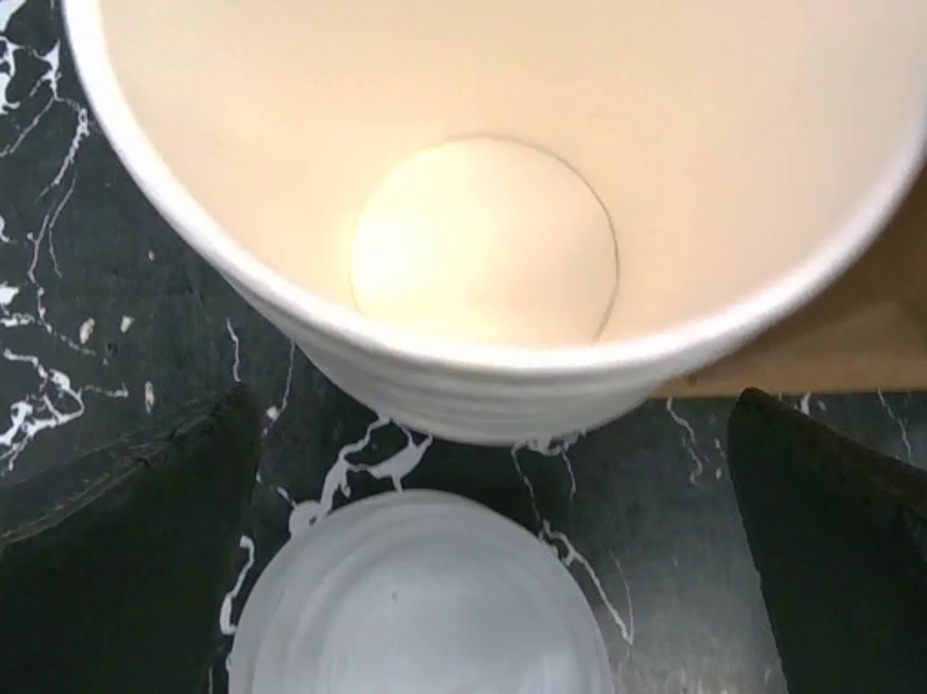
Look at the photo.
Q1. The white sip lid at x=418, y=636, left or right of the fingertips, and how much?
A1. left by 1.9 cm

